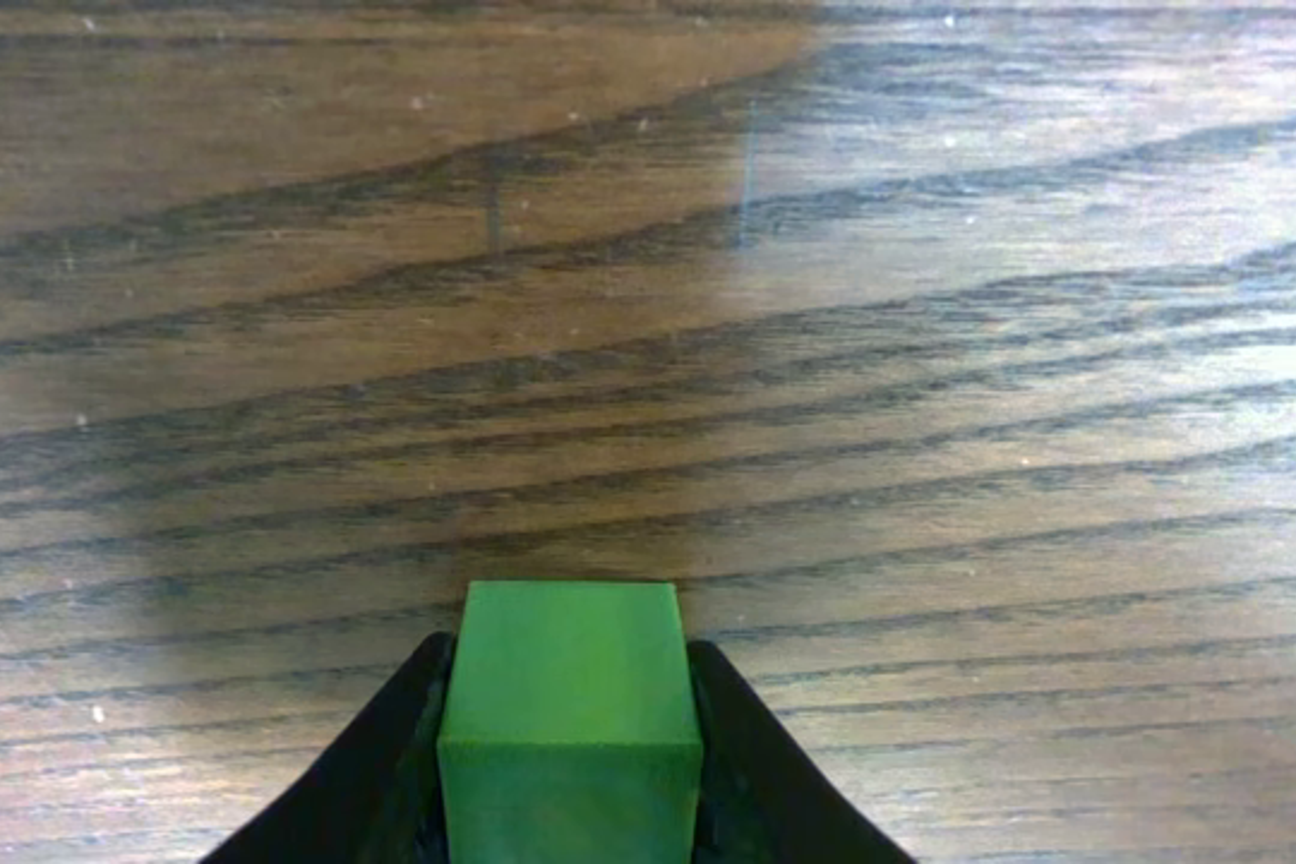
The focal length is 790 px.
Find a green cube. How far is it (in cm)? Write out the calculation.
Pixel: (570, 735)
Edge pixels: (442, 722), (697, 722)
Size in the image = 697 - 442 = 255 px
Real size: about 2.4 cm
Distance = focal length * real size / size in the image = 790 * 2.4 / 255 = 7.4 cm
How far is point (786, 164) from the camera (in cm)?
7.8
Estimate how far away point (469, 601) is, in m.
0.094
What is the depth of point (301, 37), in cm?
7.3
